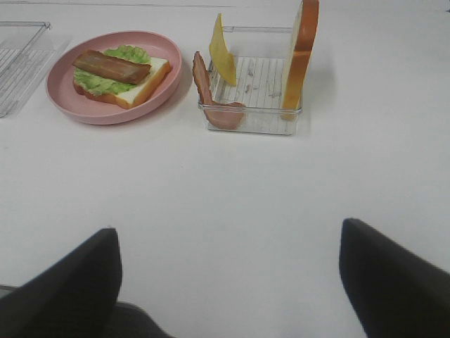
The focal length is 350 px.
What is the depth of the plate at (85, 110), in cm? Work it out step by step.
Actual span: about 19.9 cm
Opposite edges: (47, 91), (181, 65)
Span in pixels = sqrt((181 - 47)^2 + (91 - 65)^2) = 136 px
Depth = focal length * actual span / span in pixels = 350 * 19.9 / 136 = 51.2 cm
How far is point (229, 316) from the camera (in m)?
0.333
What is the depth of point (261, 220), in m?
0.394
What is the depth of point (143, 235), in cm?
39.2
